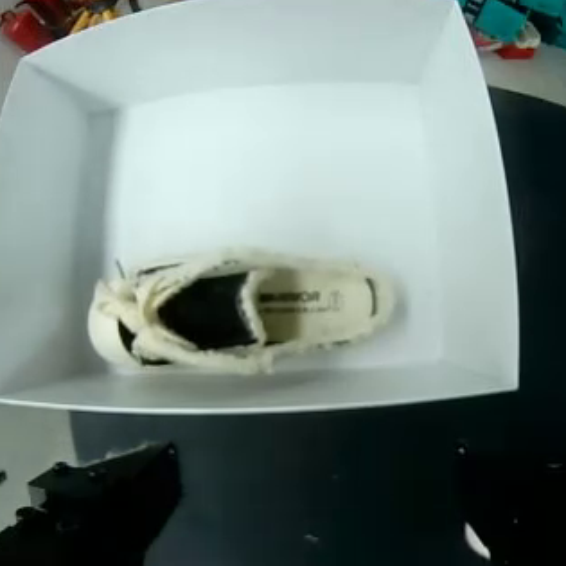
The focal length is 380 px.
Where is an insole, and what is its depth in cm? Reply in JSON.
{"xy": [317, 306], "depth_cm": 31.6}
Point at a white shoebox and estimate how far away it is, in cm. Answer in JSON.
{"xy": [309, 119], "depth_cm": 33.8}
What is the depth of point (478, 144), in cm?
22.3
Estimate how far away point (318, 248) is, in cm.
33.9
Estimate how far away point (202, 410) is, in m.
0.200
